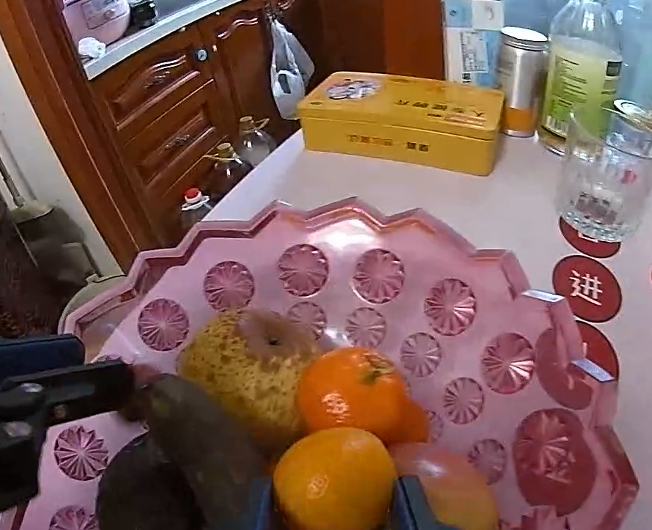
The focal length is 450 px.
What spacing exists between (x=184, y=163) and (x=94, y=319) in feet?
3.92

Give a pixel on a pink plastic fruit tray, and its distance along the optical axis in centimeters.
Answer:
[256, 277], 25.6 centimeters

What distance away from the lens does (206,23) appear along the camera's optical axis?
1.24 metres

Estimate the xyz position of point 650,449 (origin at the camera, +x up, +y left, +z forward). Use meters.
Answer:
(-0.094, -0.189, 0.192)

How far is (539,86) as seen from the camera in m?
0.39

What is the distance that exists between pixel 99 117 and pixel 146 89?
23.7 cm

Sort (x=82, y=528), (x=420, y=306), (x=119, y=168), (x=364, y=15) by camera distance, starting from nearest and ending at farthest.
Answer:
(x=82, y=528) → (x=420, y=306) → (x=119, y=168) → (x=364, y=15)

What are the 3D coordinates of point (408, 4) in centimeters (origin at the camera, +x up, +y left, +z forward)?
(31.2, -9.1, 45.7)

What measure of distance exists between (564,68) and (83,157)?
95.7cm

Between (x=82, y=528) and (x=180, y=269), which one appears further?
(x=180, y=269)

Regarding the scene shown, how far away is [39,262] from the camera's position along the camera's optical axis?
110.1 cm

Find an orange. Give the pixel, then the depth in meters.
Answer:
(333,482), 0.102 meters

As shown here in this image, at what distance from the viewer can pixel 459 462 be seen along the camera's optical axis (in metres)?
0.15

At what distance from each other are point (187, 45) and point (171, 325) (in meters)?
1.24

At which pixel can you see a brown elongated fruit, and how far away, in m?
(212, 438), 0.145 m

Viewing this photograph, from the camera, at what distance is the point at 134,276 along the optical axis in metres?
0.23

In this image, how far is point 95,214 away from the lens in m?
1.04

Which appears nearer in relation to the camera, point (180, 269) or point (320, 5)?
point (180, 269)

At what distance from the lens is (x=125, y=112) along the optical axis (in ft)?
3.49

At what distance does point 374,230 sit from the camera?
0.803 feet
